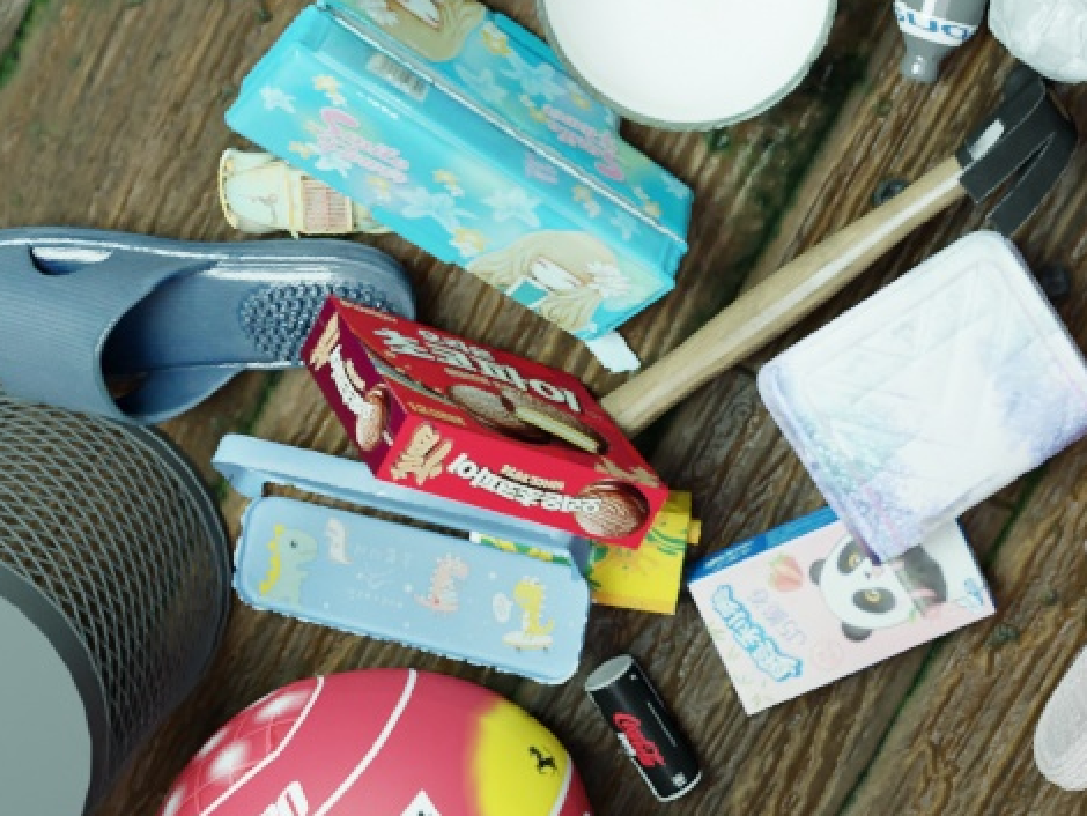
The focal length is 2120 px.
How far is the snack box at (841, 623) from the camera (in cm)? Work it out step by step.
Edges: (711, 641), (965, 534)
Physical size across the line of sight ≈ 15.4 cm
Apparent size = √((965 - 711)² + (641 - 534)²) = 276 px
Depth = focal length × physical size / apparent size = 2120 × 15.4 / 276 = 118.3 cm
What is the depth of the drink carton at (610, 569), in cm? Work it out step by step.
Edges: (470, 540), (690, 493)
Physical size across the line of sight ≈ 12.4 cm
Apparent size = √((690 - 470)² + (540 - 493)²) = 225 px
Depth = focal length × physical size / apparent size = 2120 × 12.4 / 225 = 116.8 cm
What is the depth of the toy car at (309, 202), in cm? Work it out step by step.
Edges: (228, 226), (388, 229)
Physical size across the line of sight ≈ 8.4 cm
Apparent size = √((388 - 228)² + (229 - 226)²) = 160 px
Depth = focal length × physical size / apparent size = 2120 × 8.4 / 160 = 111.3 cm
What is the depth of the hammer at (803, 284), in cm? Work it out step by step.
Edges: (633, 433), (1055, 99)
Physical size across the line of sight ≈ 28.4 cm
Apparent size = √((1055 - 633)² + (433 - 99)²) = 538 px
Depth = focal length × physical size / apparent size = 2120 × 28.4 / 538 = 111.9 cm
